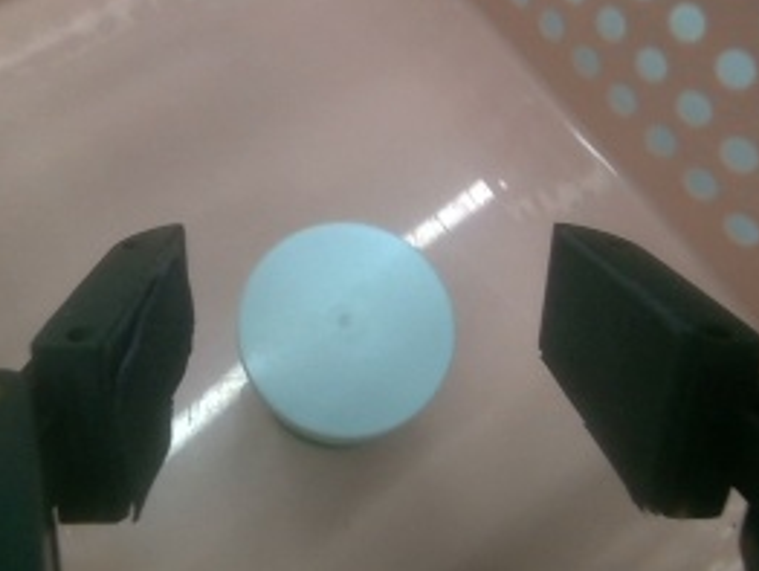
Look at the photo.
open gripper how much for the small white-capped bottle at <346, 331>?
Approximately 3.9 cm
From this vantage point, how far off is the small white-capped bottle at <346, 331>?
Approximately 11.6 cm
